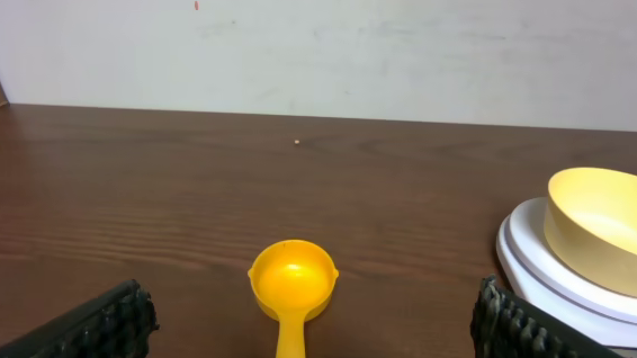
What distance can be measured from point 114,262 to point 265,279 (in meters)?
0.140

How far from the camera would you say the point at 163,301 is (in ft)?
0.937

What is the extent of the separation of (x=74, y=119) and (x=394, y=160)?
494 millimetres

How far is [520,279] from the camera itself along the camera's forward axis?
0.290 meters

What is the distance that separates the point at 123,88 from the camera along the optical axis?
1.967 feet

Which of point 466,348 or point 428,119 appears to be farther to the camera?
point 428,119

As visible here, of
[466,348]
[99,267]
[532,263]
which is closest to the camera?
[466,348]

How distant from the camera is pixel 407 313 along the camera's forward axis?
285mm

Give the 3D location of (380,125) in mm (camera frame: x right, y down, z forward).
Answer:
(99, -85, 583)

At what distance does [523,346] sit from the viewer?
0.079 m

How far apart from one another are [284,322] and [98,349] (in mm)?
185

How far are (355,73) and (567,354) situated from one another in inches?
21.46

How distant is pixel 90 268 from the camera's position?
31.1cm

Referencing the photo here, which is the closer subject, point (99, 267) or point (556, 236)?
point (556, 236)

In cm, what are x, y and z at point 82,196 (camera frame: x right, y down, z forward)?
(-25.9, 1.9, 39.8)

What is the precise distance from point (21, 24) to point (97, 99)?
14.4cm

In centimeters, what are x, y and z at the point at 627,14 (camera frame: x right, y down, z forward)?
(44.2, -23.6, 51.9)

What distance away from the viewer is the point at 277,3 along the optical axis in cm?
52.5

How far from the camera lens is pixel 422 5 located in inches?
20.44

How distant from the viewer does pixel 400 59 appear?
0.560 m

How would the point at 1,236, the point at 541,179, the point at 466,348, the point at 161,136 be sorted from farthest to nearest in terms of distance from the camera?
the point at 161,136 → the point at 541,179 → the point at 1,236 → the point at 466,348

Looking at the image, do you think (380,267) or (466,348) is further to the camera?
(380,267)
